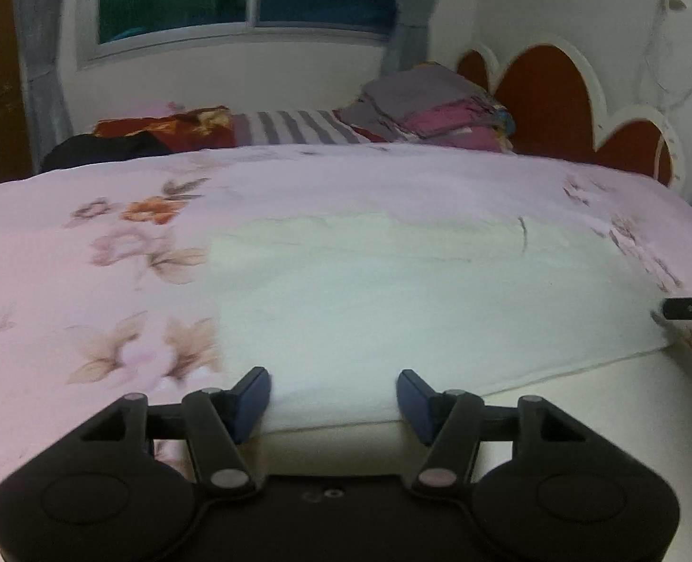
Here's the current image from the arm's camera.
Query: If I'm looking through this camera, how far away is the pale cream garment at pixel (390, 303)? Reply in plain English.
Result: Seen from the camera, the pale cream garment at pixel (390, 303) lies at a depth of 0.213 meters.
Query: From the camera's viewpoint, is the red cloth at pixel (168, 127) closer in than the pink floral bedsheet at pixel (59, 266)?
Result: no
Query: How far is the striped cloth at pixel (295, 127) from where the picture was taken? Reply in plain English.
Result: The distance from the camera to the striped cloth at pixel (295, 127) comes out to 1.412 meters.
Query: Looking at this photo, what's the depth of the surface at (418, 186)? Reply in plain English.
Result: The depth at the surface at (418, 186) is 0.357 meters.
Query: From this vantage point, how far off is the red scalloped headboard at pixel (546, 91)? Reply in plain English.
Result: In this image, the depth of the red scalloped headboard at pixel (546, 91) is roughly 1.163 meters.
